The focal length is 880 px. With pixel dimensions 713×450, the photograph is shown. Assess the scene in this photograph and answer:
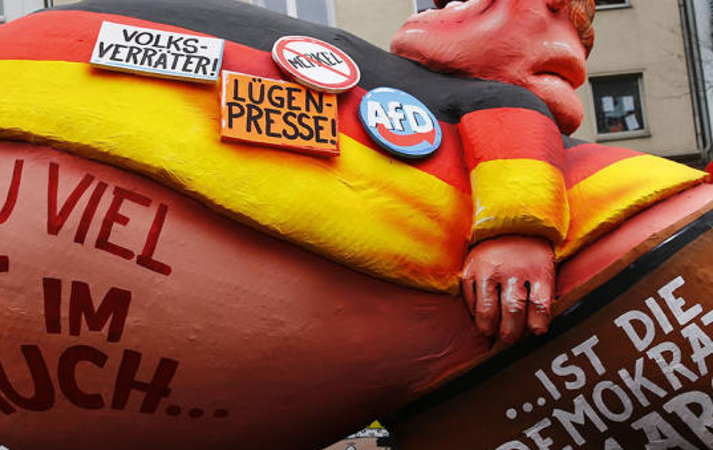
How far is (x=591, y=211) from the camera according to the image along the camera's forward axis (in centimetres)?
219

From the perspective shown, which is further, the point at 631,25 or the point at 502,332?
the point at 631,25

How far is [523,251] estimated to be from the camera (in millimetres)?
2025

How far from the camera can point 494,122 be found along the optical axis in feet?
7.21

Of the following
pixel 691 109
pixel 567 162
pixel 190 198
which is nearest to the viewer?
pixel 190 198

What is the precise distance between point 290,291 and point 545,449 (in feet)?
2.51

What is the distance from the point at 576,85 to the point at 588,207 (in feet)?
1.66

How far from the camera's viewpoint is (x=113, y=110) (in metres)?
1.98

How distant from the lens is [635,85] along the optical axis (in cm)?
1350

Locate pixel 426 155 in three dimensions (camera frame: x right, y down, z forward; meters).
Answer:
(0.17, -0.17, 2.17)

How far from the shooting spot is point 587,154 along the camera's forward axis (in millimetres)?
2385

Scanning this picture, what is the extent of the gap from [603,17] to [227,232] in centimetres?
1252

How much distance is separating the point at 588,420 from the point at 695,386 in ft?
0.88

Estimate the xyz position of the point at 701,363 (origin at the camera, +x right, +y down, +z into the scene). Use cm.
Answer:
(83, 33, 207)

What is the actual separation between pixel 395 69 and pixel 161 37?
2.07ft

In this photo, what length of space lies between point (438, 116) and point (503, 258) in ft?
1.55

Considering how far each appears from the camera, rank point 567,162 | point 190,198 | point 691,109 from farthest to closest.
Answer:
point 691,109, point 567,162, point 190,198

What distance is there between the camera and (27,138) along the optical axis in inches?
77.8

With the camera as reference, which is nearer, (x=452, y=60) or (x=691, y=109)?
(x=452, y=60)

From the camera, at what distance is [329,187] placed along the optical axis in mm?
2026

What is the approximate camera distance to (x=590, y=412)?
2.13 metres

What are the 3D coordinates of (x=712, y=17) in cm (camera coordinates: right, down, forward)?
(558, -325, 1348)

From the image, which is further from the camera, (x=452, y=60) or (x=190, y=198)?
(x=452, y=60)
